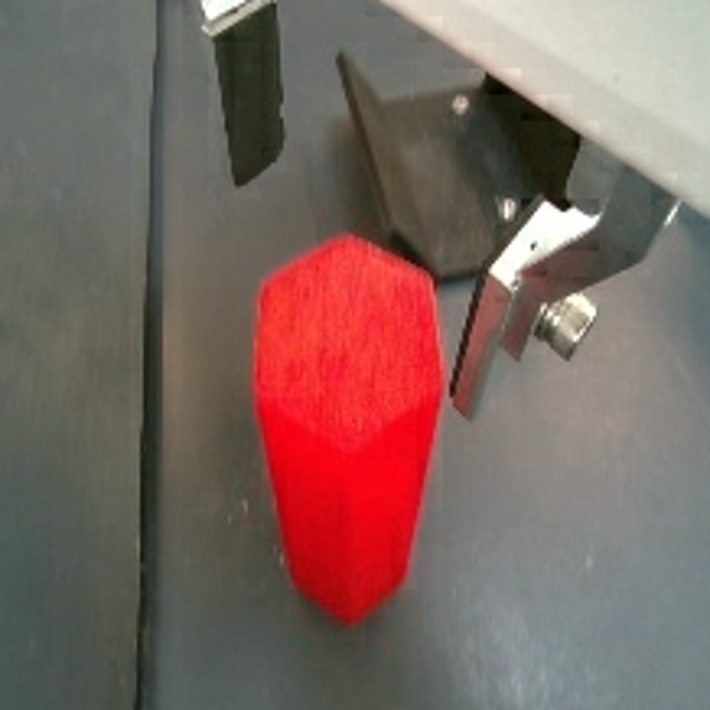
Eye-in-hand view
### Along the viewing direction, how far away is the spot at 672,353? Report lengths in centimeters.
24.9 cm

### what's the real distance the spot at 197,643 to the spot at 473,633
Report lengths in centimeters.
10.3 cm

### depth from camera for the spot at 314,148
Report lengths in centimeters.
32.1 cm

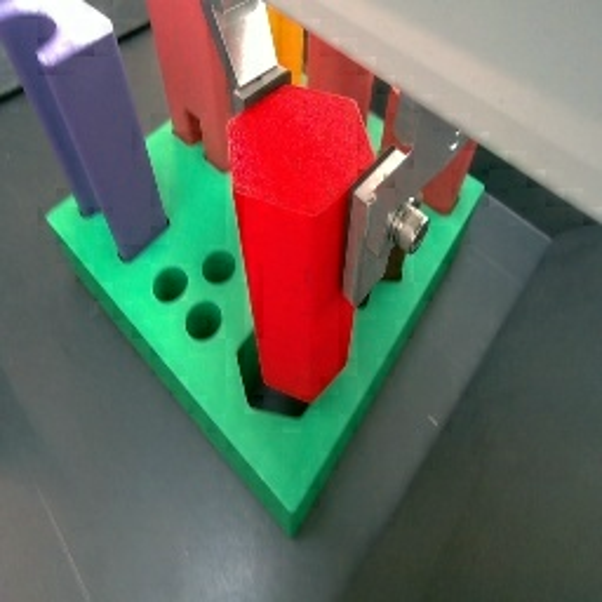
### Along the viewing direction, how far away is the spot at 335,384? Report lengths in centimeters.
20.2 cm

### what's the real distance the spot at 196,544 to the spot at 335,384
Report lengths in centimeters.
10.7 cm

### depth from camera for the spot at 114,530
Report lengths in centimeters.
21.3 cm

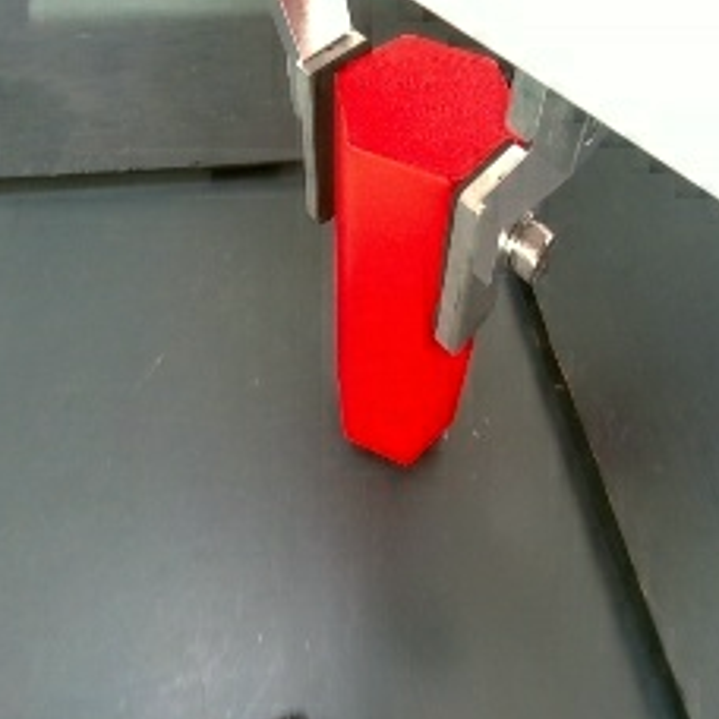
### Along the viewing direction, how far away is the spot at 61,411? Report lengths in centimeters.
20.3 cm

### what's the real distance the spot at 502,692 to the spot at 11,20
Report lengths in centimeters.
30.9 cm

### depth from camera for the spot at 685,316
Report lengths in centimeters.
18.4 cm

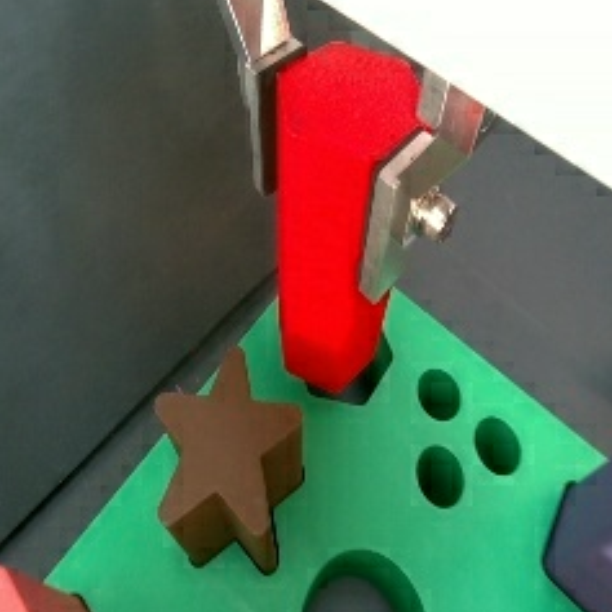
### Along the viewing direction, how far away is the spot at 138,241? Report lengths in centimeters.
24.2 cm

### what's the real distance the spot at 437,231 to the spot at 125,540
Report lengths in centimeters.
15.9 cm

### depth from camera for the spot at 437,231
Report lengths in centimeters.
10.7 cm

